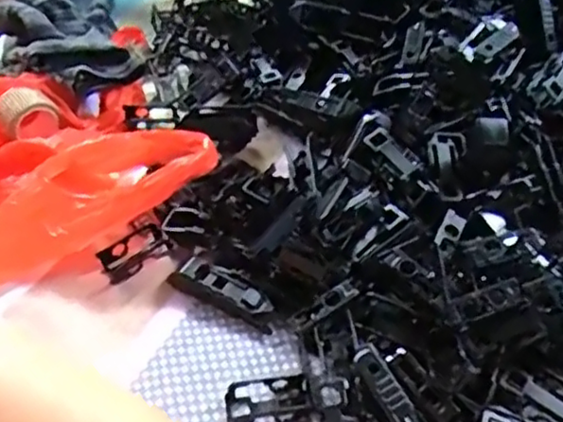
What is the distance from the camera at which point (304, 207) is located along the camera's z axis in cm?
34.6

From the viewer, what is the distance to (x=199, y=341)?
330mm

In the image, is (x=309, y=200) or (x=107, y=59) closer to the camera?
(x=309, y=200)

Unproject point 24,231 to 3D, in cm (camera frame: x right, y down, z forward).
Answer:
(-14.4, 1.1, 36.1)

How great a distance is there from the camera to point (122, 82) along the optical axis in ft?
1.564

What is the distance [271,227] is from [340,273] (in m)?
0.045

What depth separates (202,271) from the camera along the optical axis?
0.346 meters

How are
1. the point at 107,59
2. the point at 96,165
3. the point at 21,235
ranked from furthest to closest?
the point at 107,59
the point at 96,165
the point at 21,235

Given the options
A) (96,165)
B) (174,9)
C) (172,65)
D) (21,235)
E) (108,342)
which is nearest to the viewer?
(108,342)

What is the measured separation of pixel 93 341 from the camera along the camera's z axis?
0.323m

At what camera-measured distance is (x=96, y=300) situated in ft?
1.152

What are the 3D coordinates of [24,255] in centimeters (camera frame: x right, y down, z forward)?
(-14.3, 2.5, 36.0)

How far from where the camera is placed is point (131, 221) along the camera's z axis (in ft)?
1.189

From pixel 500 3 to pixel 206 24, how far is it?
242 millimetres

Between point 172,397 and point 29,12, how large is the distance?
330 millimetres

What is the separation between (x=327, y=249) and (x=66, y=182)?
17.3 centimetres

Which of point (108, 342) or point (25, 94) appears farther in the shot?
point (25, 94)

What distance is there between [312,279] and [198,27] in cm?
29.8

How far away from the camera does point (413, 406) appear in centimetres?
28.1

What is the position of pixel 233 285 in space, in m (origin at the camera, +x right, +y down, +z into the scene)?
(-0.026, 0.040, 0.342)

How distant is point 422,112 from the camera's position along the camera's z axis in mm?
386

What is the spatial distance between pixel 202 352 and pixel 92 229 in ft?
0.311
